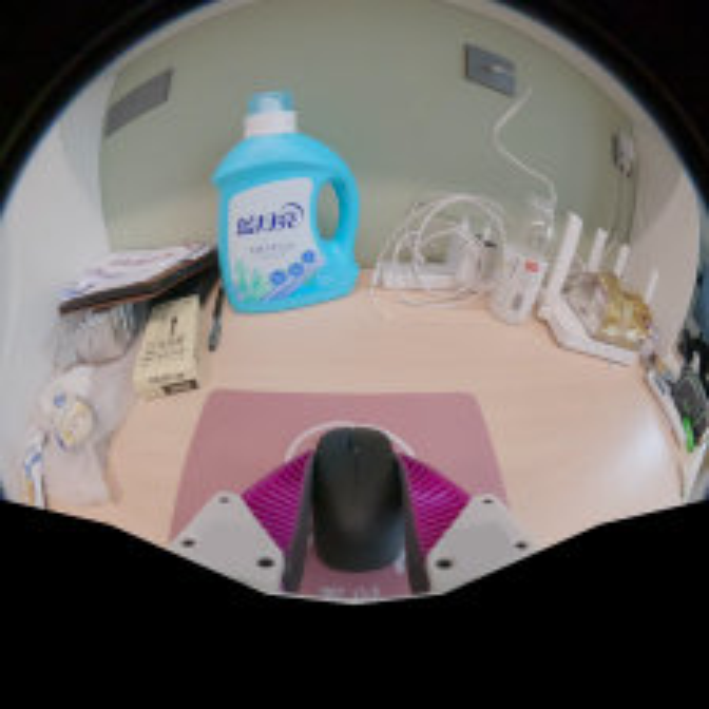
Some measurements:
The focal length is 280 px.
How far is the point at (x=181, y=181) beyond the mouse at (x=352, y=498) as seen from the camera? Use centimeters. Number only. 19.9
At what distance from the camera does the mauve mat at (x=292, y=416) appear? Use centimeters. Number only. 23.1
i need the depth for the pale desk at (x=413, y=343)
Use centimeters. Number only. 31.0
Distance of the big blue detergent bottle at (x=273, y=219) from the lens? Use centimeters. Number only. 26.4
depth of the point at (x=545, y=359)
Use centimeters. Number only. 30.2
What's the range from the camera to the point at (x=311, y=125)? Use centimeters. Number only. 28.3
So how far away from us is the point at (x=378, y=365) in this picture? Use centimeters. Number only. 28.2
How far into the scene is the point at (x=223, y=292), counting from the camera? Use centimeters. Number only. 37.3
